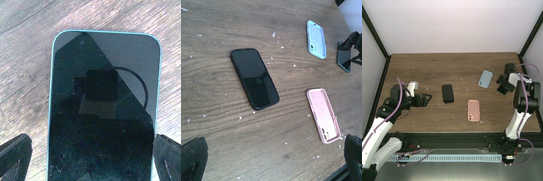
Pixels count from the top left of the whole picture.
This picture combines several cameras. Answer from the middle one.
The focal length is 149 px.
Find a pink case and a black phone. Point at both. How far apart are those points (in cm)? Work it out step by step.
Pink case: at (324, 115), depth: about 43.1 cm
Black phone: at (254, 79), depth: about 34.4 cm
Gap in the image plane: about 21.5 cm
Depth gap = 43.1 - 34.4 = 8.7 cm
Straight-line distance = sqrt(gap in the image plane^2 + depth gap^2) = sqrt(21.5^2 + 8.7^2) = 23.2 cm
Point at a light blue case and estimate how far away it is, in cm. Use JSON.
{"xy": [316, 34], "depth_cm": 55.8}
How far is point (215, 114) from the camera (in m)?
0.284
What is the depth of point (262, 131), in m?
0.319
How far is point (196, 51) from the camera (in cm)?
30.8
